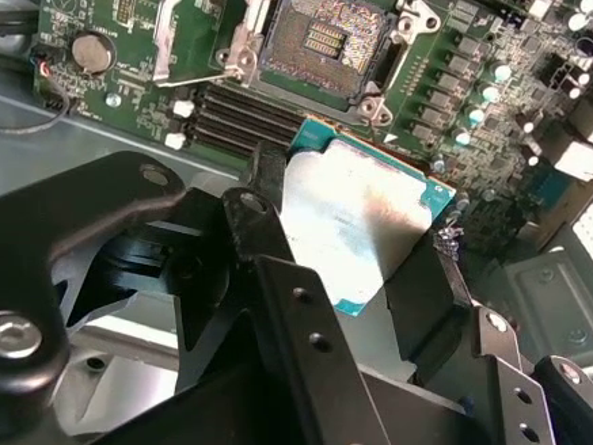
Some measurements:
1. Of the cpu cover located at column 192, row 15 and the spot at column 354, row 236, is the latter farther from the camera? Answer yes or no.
no
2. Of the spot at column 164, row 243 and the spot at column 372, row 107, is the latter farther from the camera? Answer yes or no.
yes
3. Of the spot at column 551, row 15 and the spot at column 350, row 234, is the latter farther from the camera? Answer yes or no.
no
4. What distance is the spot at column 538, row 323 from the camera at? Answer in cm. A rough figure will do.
26 cm
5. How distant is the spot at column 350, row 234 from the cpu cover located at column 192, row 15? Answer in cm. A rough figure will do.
19 cm
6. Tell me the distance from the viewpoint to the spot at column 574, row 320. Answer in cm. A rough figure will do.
25 cm
